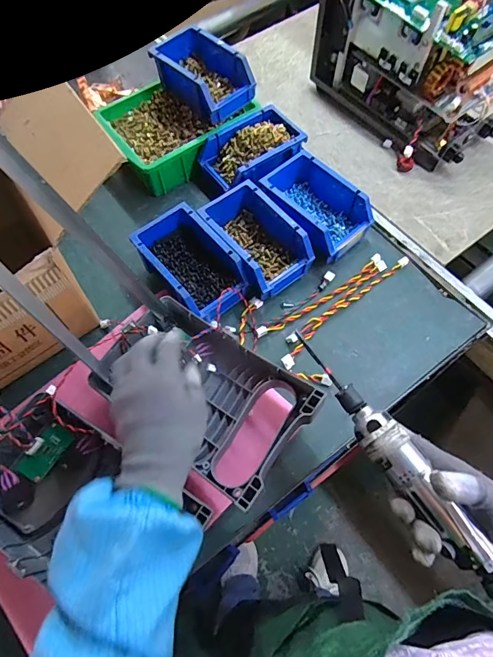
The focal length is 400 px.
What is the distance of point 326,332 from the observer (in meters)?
0.586

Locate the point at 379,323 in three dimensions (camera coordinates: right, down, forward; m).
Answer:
(0.195, -0.008, 0.595)

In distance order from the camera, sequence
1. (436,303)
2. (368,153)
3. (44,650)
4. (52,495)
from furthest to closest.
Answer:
1. (368,153)
2. (436,303)
3. (52,495)
4. (44,650)

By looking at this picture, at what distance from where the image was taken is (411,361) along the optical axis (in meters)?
0.566

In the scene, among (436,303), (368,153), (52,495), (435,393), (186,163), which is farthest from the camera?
(435,393)

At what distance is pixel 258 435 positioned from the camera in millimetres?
519

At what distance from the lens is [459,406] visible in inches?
44.74

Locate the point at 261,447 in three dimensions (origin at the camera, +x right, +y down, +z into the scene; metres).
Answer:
(0.018, 0.151, 0.512)

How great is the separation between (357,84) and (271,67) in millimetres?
229

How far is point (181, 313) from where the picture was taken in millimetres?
549

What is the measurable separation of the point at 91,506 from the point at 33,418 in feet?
0.770

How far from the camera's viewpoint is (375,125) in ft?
2.467

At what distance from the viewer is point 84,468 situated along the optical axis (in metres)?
0.490

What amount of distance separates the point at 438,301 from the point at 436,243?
0.121 meters

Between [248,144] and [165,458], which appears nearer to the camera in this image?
[165,458]

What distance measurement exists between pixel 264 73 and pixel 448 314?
0.652 meters

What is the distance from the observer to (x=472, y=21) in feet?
1.911

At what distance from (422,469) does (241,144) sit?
21.61 inches

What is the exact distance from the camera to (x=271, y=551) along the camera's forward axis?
112.9cm

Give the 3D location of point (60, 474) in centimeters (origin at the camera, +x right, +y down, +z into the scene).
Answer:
(-22.4, 17.7, 48.7)

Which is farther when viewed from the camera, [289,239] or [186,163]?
[186,163]

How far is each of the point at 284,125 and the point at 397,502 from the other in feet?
1.934
